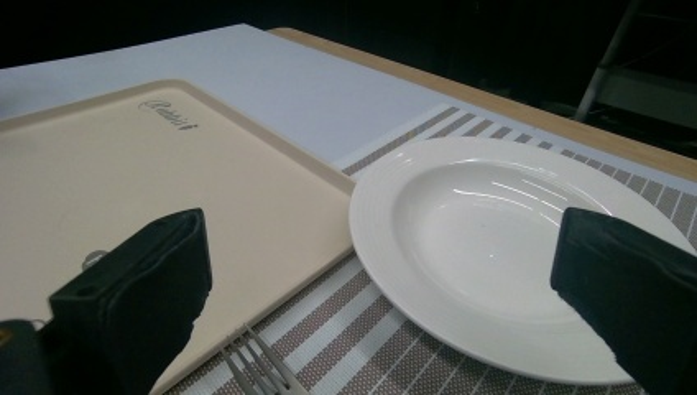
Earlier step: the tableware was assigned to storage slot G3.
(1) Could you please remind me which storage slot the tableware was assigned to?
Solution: Slot G3
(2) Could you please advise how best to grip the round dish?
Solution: Gently, by its rim
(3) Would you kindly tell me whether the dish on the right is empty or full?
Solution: Empty
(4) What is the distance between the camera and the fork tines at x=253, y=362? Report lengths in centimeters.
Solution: 19.4
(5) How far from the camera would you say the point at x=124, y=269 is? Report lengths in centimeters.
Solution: 6.2
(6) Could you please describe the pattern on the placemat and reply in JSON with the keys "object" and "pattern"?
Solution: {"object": "placemat", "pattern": "striped"}
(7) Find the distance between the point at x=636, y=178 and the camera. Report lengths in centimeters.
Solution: 33.3
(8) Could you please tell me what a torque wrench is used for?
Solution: It is used to tighten a bolt or nut to a specific torque.
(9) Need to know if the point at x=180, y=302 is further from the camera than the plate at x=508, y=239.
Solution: no
